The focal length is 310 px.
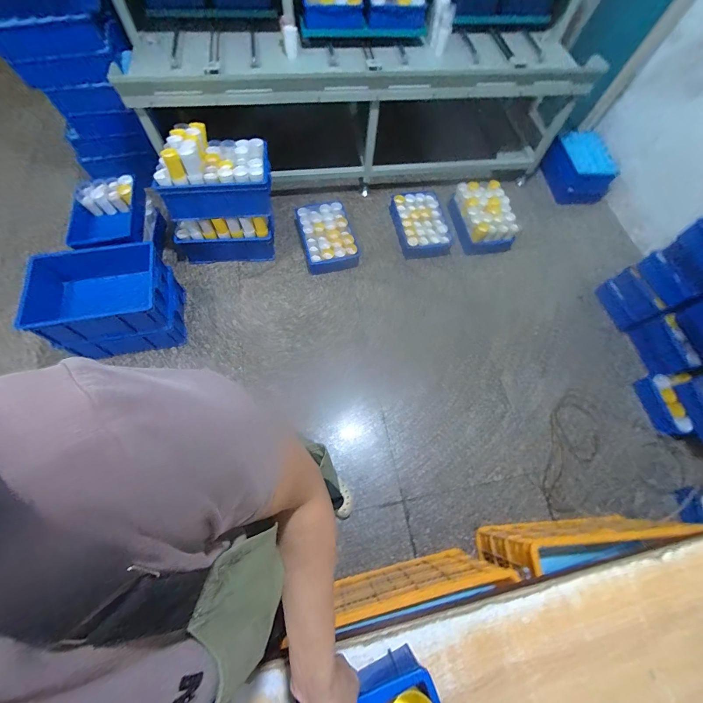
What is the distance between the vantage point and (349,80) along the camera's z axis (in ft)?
4.323

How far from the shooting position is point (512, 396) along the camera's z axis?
4.645ft

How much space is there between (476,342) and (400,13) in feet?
4.918

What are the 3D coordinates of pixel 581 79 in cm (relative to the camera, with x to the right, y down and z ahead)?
(103.6, -122.5, 140.6)

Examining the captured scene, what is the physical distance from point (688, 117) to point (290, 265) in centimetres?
198.8

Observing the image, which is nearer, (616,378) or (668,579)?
(668,579)

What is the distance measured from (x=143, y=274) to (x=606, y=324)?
215.4cm

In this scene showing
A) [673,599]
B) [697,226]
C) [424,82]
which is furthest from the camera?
[424,82]

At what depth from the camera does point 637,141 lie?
5.270 ft

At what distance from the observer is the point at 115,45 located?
1.278 metres

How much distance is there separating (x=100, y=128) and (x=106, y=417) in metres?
2.043

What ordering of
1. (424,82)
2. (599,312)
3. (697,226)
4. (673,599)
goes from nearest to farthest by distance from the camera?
(673,599), (697,226), (424,82), (599,312)

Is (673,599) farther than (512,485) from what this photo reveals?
No

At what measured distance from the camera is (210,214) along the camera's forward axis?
1.389 meters

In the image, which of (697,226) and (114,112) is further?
(114,112)

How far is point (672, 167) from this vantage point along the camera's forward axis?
1515 mm

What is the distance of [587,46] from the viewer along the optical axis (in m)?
1.593

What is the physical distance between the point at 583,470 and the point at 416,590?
0.892 meters

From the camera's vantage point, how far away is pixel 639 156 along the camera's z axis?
161.4cm

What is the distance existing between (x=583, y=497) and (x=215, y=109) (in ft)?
7.225

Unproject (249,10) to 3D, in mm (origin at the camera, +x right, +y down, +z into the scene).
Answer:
(-455, -1524, 1399)

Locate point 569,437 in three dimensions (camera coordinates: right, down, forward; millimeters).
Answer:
(933, 371, 1341)

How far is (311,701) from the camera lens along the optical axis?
33.4 centimetres
